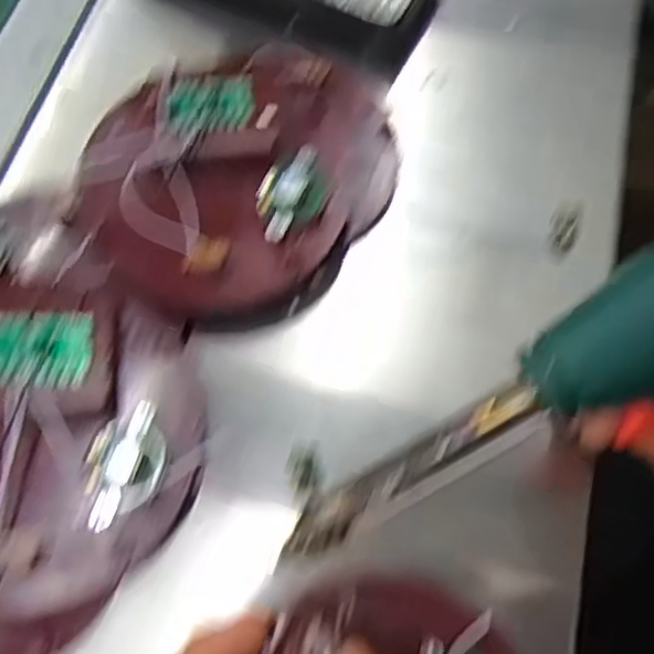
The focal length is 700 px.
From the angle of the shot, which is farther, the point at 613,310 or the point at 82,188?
the point at 82,188

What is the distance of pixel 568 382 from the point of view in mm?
204

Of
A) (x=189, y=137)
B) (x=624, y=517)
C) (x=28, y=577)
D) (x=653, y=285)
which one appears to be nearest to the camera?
(x=653, y=285)

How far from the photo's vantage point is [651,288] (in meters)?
0.20

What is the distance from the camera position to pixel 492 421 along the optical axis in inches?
8.26

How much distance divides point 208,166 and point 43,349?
0.336 ft

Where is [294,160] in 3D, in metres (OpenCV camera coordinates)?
(-0.014, -0.073, 0.306)

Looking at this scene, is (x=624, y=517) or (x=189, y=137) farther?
(x=624, y=517)

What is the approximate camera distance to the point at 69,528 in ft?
0.81

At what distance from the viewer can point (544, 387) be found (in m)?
0.20

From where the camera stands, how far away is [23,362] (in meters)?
0.25

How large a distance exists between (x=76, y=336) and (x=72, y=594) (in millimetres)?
92

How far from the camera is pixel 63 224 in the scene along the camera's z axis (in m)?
0.32

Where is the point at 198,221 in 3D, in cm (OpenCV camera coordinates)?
(-5.3, -4.4, 29.1)

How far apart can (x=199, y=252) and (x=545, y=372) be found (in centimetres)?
15.0

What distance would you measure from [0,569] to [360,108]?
0.844 feet

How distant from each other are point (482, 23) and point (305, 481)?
285mm

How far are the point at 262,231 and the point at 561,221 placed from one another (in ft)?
0.46

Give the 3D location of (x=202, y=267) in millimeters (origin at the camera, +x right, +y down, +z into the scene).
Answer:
(-51, -24, 290)

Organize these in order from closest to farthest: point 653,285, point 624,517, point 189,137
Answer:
point 653,285, point 189,137, point 624,517

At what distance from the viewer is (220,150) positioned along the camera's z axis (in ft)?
0.99

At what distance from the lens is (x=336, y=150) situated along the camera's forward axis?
1.049ft

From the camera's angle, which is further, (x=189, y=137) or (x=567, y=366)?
(x=189, y=137)
